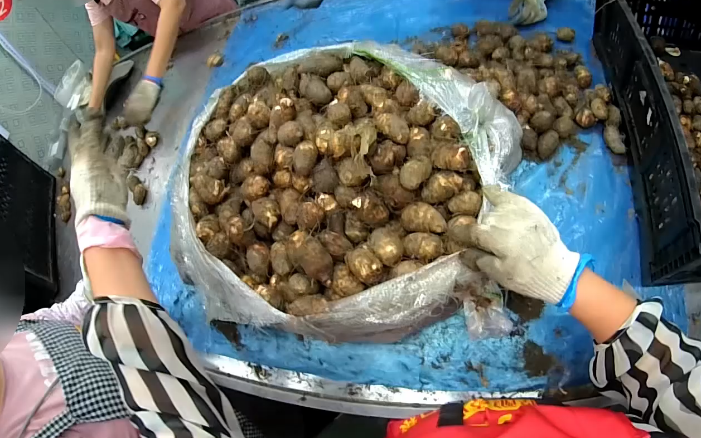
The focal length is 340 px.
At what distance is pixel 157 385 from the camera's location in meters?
0.235

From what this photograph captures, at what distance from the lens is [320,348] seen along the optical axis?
1.788ft

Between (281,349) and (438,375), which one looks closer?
(438,375)

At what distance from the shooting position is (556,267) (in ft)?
0.977

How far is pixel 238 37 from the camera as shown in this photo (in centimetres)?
96.8

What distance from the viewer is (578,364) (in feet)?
1.336

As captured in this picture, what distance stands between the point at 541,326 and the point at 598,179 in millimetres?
286

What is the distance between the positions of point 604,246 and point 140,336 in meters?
0.653

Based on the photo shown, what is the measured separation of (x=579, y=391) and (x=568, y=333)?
3.93 inches

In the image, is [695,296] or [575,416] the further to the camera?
[695,296]

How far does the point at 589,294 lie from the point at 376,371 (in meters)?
0.344

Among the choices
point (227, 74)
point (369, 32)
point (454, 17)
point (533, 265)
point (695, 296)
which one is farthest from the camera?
point (227, 74)

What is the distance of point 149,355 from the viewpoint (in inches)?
9.59

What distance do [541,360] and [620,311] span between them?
0.215 meters

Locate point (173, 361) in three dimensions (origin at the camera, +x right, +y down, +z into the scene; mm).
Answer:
(-163, 126, 258)

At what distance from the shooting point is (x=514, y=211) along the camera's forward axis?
0.337 meters

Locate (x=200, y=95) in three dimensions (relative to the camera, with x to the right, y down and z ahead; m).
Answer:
(-0.469, -0.357, 0.919)

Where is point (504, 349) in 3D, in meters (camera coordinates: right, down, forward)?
(0.228, 0.206, 0.460)

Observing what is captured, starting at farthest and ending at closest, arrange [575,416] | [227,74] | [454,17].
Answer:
[227,74]
[454,17]
[575,416]

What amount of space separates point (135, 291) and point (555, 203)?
0.616 meters

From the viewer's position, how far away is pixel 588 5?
2.063ft

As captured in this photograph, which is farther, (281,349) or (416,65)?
(281,349)

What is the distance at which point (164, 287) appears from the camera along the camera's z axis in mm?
695
